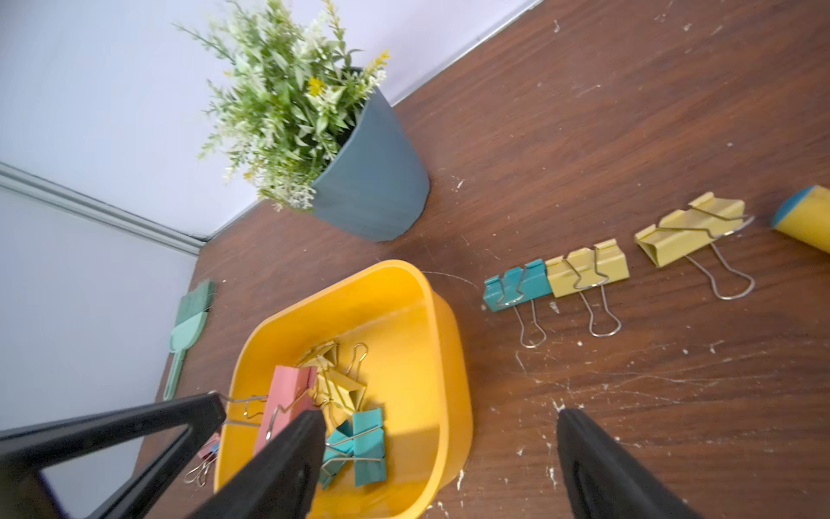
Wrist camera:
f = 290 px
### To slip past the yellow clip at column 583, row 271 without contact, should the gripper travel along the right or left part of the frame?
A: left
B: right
A: left

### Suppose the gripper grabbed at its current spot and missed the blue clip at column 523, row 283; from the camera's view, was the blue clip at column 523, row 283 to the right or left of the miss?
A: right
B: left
A: right

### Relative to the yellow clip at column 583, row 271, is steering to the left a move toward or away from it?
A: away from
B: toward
A: away from

